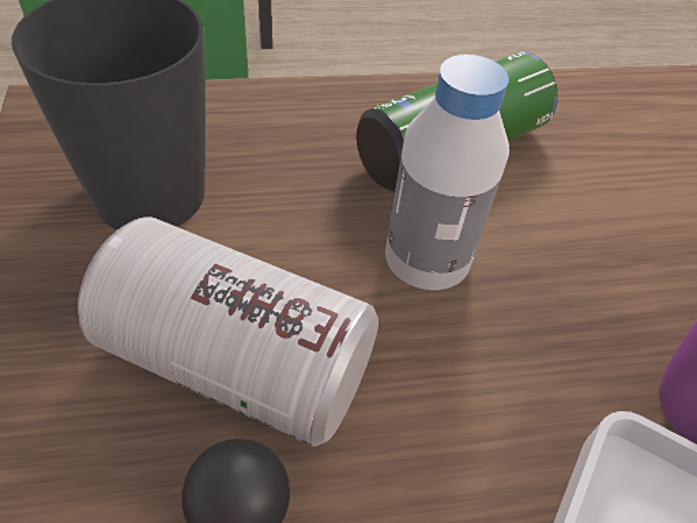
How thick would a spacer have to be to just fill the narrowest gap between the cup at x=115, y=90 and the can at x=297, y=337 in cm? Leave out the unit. 3.1
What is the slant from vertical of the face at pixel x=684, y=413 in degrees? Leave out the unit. 8
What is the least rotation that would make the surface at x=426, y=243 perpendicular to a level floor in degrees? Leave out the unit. 0
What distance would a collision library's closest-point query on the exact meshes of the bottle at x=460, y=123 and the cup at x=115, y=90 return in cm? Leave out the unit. 10.5
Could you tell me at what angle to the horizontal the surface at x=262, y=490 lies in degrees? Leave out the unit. 35
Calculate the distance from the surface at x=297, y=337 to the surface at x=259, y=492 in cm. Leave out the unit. 6.0
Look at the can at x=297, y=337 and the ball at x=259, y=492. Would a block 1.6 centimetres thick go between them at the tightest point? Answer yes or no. No.
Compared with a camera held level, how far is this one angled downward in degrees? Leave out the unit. 50
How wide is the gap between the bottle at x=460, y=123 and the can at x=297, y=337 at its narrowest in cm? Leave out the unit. 5.4
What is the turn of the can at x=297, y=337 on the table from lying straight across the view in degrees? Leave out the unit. 24
